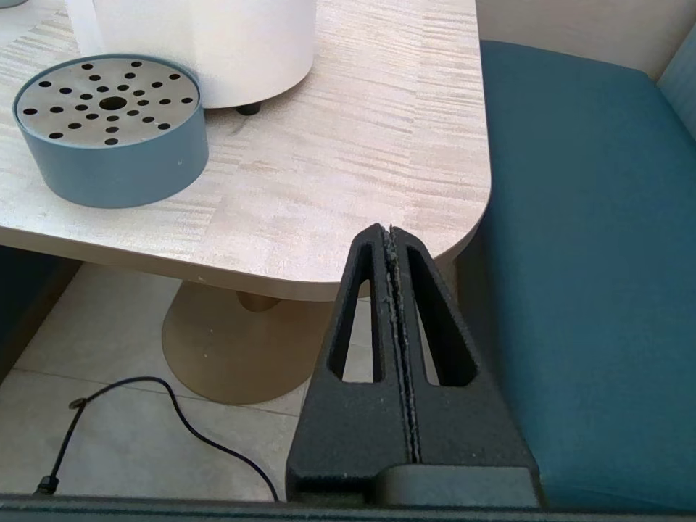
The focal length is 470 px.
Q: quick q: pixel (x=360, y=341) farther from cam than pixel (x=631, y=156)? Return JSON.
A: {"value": true}
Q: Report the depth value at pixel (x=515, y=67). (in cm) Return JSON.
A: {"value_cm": 112.2}
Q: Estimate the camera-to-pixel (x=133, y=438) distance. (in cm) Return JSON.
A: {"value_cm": 85.6}
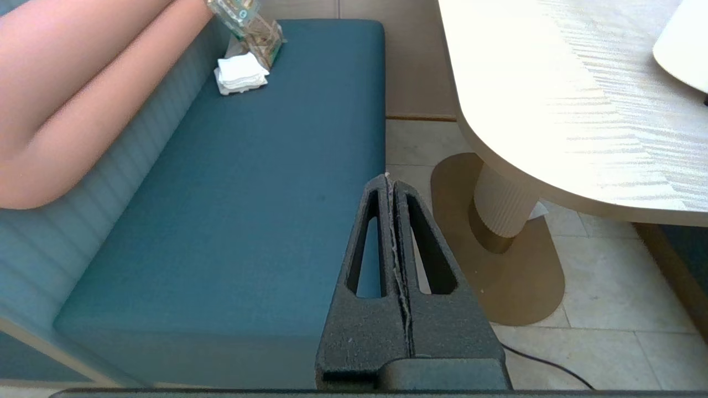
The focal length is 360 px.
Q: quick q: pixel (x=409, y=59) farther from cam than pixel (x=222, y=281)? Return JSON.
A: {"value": true}
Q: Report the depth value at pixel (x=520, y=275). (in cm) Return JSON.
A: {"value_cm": 110.8}
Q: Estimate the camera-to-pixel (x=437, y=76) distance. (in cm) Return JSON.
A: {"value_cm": 149.5}
